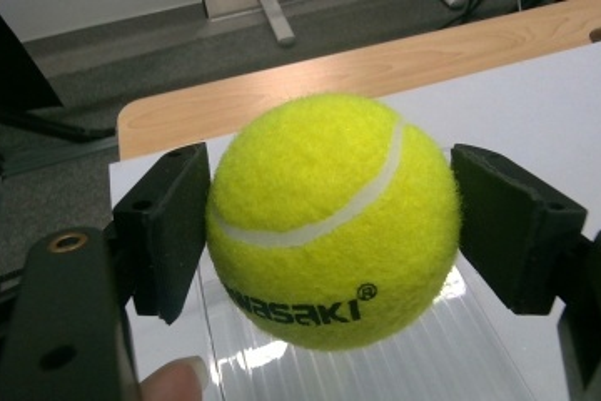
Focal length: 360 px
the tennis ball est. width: 55 mm
